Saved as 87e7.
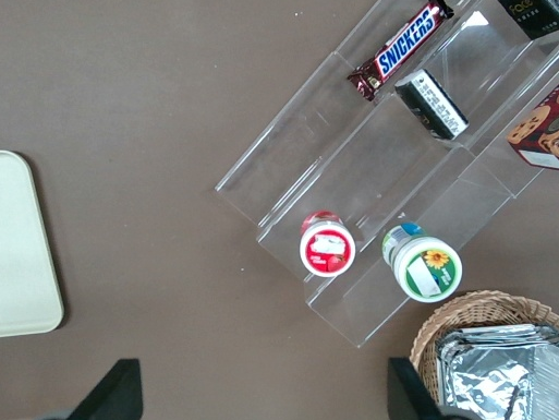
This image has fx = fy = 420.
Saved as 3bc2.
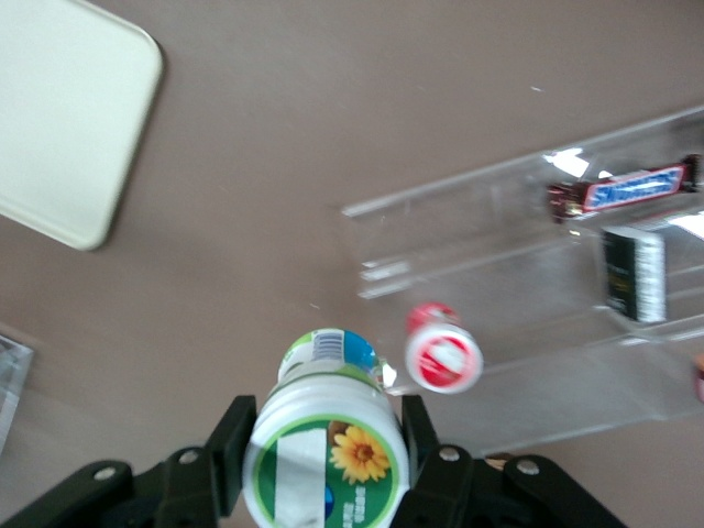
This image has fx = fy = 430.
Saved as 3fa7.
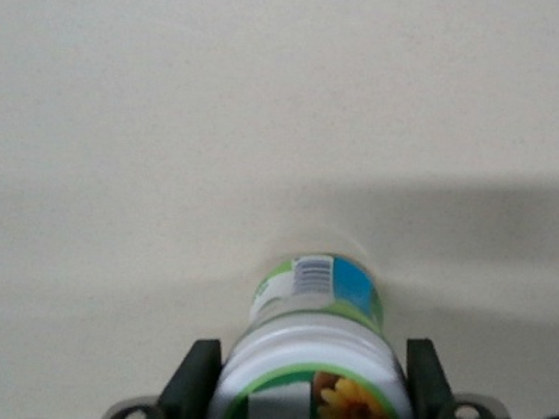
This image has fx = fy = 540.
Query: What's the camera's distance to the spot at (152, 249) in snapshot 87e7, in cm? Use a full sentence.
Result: The spot at (152, 249) in snapshot 87e7 has a depth from the camera of 59.9 cm.
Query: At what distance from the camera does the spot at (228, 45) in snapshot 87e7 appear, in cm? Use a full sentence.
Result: Looking through the camera, the spot at (228, 45) in snapshot 87e7 is about 54.4 cm away.
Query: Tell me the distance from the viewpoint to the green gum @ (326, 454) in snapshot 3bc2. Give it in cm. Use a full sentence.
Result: The photo places the green gum @ (326, 454) in snapshot 3bc2 at a depth of 12.6 cm.
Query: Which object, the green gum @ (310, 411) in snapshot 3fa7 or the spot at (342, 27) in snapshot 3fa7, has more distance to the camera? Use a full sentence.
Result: Between the spot at (342, 27) in snapshot 3fa7 and the green gum @ (310, 411) in snapshot 3fa7, the one that lies farther from the camera is the spot at (342, 27) in snapshot 3fa7.
